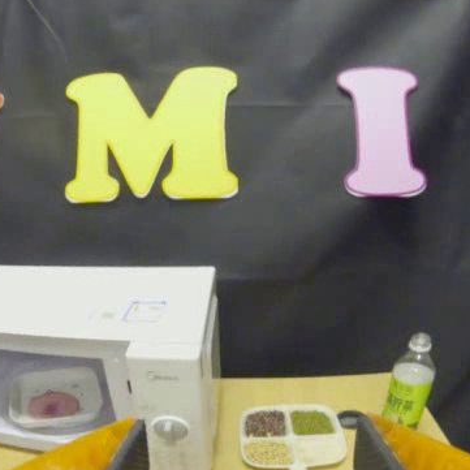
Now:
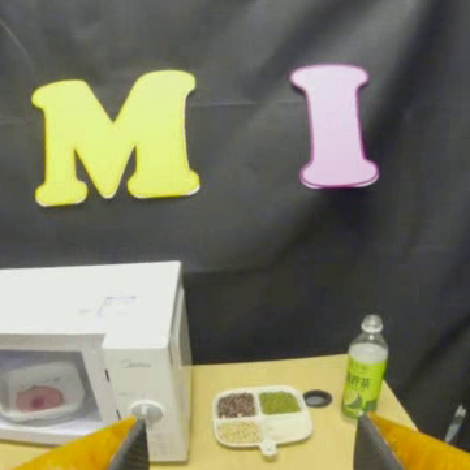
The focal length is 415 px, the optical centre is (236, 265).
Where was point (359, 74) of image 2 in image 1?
[408, 79]
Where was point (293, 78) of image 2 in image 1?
[339, 80]
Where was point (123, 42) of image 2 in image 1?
[162, 36]
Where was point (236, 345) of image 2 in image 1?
[270, 360]
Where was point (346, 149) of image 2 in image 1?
[393, 156]
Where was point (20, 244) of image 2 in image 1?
[46, 241]
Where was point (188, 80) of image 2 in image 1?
[229, 78]
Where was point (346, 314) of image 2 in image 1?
[389, 331]
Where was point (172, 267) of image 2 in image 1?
[206, 273]
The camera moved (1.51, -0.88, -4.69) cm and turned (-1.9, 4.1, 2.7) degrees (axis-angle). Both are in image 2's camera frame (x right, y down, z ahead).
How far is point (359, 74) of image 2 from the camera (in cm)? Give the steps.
Same point in image 1: (408, 79)
Lens distortion: too large to triangulate
Depth by eye ≈ 74.3 cm
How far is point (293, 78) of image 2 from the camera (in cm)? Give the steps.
Same point in image 1: (339, 80)
Lens distortion: too large to triangulate
Depth by eye ≈ 74.9 cm
